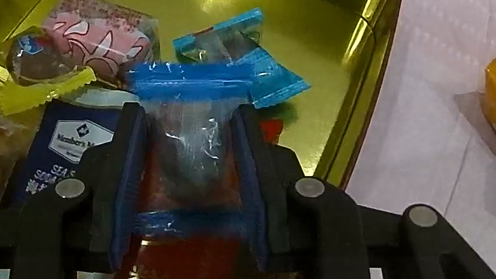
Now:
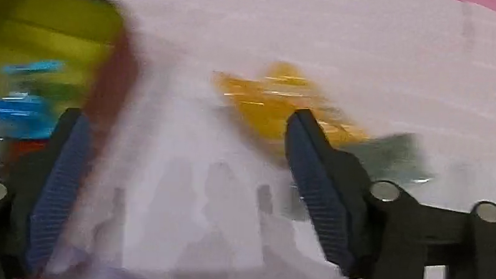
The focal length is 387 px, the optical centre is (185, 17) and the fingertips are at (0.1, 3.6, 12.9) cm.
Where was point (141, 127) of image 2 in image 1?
[378, 110]
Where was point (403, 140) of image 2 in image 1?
out of view
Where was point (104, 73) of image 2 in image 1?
[373, 42]
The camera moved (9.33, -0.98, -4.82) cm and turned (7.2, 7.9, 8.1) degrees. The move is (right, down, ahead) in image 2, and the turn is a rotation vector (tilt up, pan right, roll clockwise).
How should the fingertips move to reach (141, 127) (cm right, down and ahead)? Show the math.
In image 1: (378, 110)
Lens distortion: too large to triangulate
Depth ~ 20.3 cm
Right of the camera ~ -2.4 cm
Down from the camera ~ 6.0 cm
Offset = (right, down, depth) - fingertips = (-2.4, 6.0, 20.3) - (0.1, 3.6, 12.9) = (-2.5, 2.4, 7.4) cm
If I closed now, would that point be between the fingertips? no
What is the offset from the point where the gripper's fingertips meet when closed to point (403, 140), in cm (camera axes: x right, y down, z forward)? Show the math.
In image 1: out of view, so can't triangulate
Depth ~ 14.6 cm
Right of the camera ~ 9.7 cm
Down from the camera ~ 5.5 cm
Offset = (right, down, depth) - fingertips = (9.7, 5.5, 14.6) - (0.1, 3.6, 12.9) = (9.6, 1.9, 1.7) cm
If I closed now, would that point be between the fingertips? no
